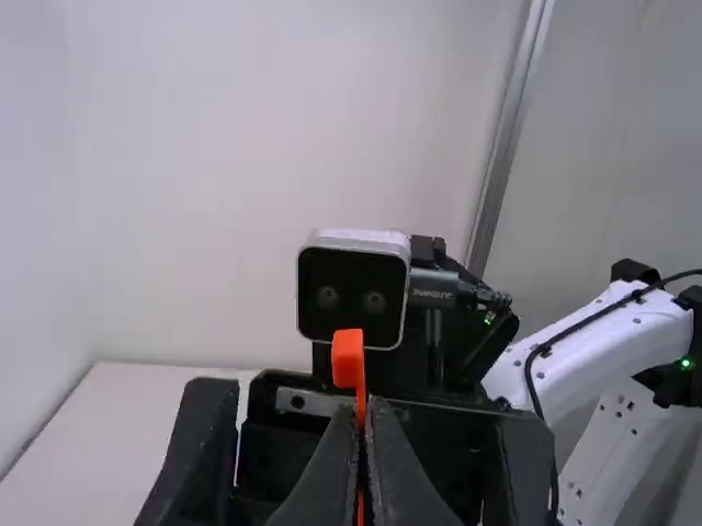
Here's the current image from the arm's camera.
**Question:** Work out how far the spot at pixel (x=66, y=216) is from the camera's viewpoint. (in cm) Use a full sentence.
**Answer:** The camera is separated from the spot at pixel (x=66, y=216) by 76.6 cm.

**Question:** Work out how far the spot at pixel (x=332, y=258) is from the camera's viewpoint. (in cm) Use a full sentence.
**Answer:** The camera is separated from the spot at pixel (x=332, y=258) by 15.0 cm.

**Question:** Work out how far the metal post @ (x=511, y=133) is from the camera's viewpoint. (in cm) Use a full sentence.
**Answer:** The camera is separated from the metal post @ (x=511, y=133) by 81.4 cm.

**Question:** Work out how far the spot at pixel (x=393, y=34) is from the camera's viewpoint. (in cm) Use a full sentence.
**Answer:** The camera is separated from the spot at pixel (x=393, y=34) by 75.9 cm.

**Question:** Work out how far the spot at pixel (x=138, y=169) is from the camera's viewpoint. (in cm) Use a full sentence.
**Answer:** The camera is separated from the spot at pixel (x=138, y=169) by 78.6 cm.

